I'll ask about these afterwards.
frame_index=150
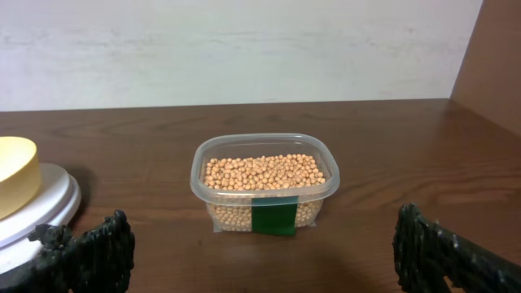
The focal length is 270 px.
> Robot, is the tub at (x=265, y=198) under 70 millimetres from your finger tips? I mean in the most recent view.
Nope
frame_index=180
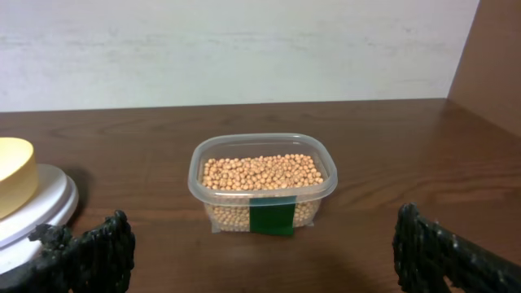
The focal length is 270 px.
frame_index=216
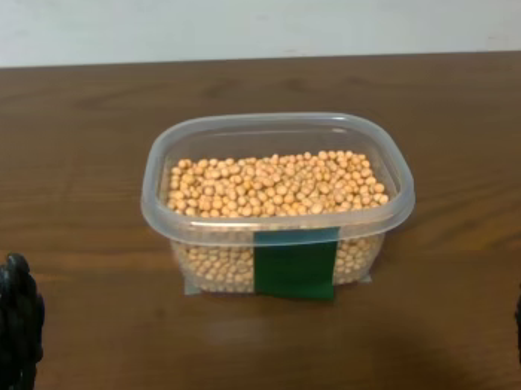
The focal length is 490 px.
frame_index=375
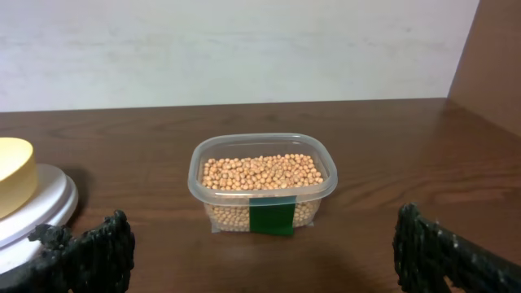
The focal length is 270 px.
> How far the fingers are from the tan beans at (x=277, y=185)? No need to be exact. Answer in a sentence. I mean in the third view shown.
From the end effector fingertips to the tan beans at (x=277, y=185) it is 209 millimetres.
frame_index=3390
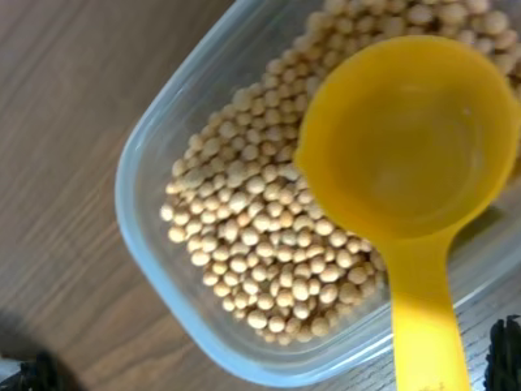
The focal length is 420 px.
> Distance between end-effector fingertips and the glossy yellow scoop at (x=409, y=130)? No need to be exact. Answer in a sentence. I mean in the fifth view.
The glossy yellow scoop at (x=409, y=130) is located 98 millimetres from the end effector's fingertips.
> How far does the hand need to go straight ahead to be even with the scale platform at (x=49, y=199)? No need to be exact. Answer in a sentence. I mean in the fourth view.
For the fingertips to be even with the scale platform at (x=49, y=199), the arm must advance 167 millimetres.
